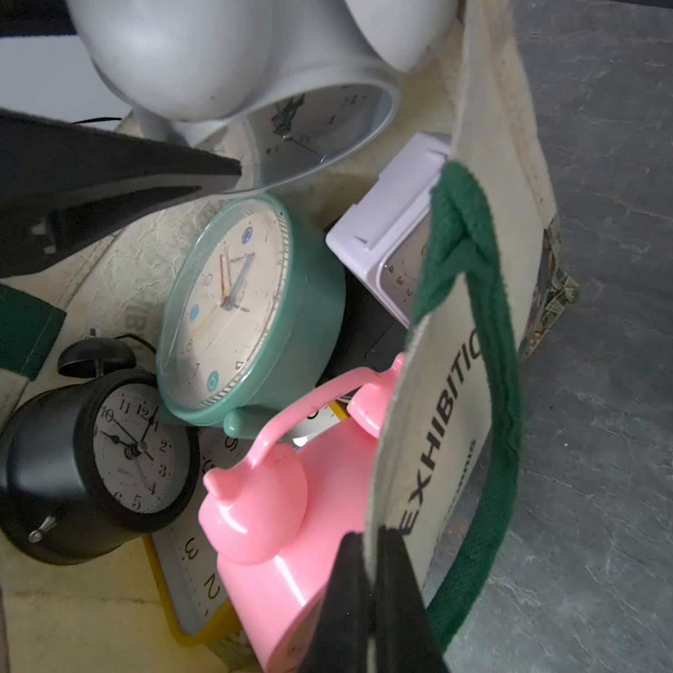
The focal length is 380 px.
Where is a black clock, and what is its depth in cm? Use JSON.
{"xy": [92, 460], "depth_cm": 17.9}
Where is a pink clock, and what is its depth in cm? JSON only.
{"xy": [285, 525], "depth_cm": 11.9}
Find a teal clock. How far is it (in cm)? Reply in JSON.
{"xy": [243, 303], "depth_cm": 19.6}
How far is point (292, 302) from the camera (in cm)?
17.5
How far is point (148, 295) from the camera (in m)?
0.231
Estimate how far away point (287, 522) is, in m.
0.119
